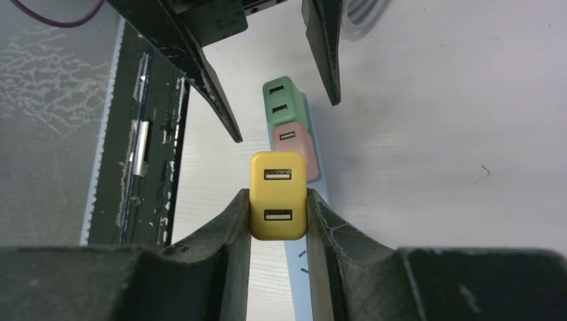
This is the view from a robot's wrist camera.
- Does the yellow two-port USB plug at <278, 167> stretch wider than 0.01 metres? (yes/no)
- Yes.
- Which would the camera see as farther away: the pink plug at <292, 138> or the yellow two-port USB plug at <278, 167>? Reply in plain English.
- Looking at the pink plug at <292, 138> and the yellow two-port USB plug at <278, 167>, the one further back is the pink plug.
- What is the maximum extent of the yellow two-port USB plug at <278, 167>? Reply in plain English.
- Lengthwise, the yellow two-port USB plug at <278, 167> comes in at around 0.04 metres.
